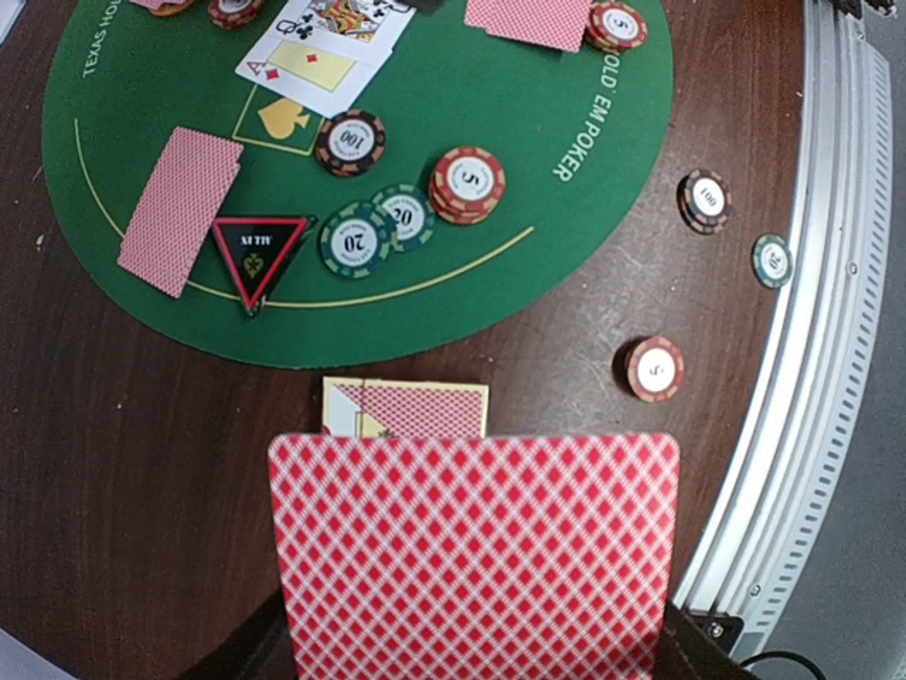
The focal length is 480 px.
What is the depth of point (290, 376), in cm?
26.8
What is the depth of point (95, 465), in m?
0.26
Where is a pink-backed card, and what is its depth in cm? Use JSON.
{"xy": [442, 558], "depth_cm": 6.7}
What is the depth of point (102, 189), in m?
0.25
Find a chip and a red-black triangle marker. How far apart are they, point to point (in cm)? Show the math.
Chip: at (357, 237), depth ≈ 25.8 cm
Red-black triangle marker: at (259, 247), depth ≈ 25.0 cm
Offset across the image ≈ 5.7 cm
Depth offset = 25.8 − 25.0 = 0.8 cm
Straight-line distance = √(offset across the image² + depth offset²) = √(5.7² + 0.8²) = 5.8 cm
